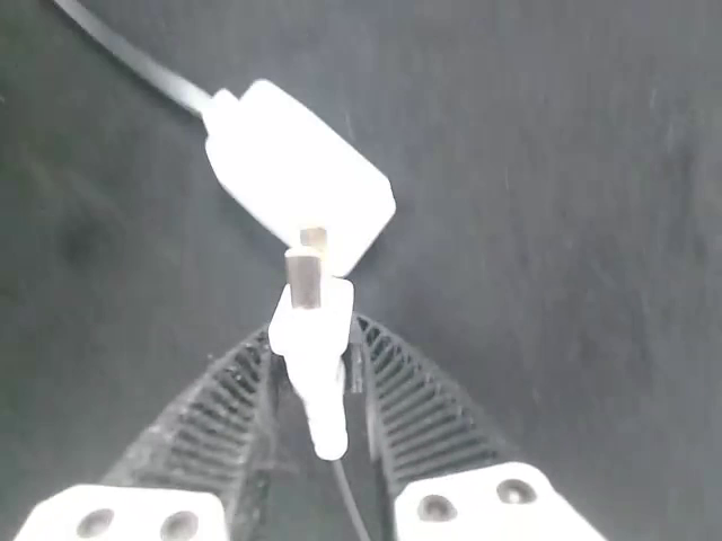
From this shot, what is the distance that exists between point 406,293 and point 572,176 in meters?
0.075

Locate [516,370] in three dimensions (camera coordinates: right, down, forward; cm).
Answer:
(5.6, 3.8, 17.8)

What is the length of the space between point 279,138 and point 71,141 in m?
0.063

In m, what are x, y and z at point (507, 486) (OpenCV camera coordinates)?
(0.023, 0.034, 0.079)

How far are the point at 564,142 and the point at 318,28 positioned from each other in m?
0.095

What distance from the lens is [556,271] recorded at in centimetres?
18.3

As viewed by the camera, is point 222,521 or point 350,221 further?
point 350,221

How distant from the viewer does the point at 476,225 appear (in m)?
0.178

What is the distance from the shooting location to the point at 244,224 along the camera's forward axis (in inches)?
6.40

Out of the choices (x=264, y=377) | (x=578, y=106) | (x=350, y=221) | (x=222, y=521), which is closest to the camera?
(x=222, y=521)

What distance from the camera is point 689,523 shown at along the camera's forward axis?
190 mm

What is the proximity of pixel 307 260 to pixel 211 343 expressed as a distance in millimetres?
73

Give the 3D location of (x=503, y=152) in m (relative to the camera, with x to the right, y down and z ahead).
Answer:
(0.052, -0.039, 0.181)

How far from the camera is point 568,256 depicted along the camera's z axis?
185 millimetres

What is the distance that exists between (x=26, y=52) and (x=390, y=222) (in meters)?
0.122

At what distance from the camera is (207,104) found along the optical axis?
161mm

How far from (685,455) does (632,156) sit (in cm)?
11.3

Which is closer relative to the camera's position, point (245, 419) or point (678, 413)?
point (245, 419)

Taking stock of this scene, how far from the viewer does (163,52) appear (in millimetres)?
160

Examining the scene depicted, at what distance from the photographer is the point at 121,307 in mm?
155

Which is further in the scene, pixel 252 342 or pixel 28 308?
pixel 28 308

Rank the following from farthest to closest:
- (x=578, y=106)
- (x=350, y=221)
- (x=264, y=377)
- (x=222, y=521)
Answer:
(x=578, y=106), (x=350, y=221), (x=264, y=377), (x=222, y=521)

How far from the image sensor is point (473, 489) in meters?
0.077
